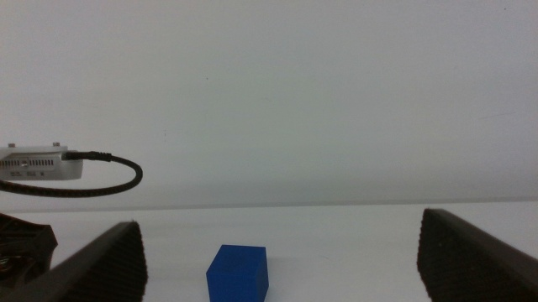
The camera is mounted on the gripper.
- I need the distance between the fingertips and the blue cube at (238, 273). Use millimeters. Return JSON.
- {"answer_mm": 275}
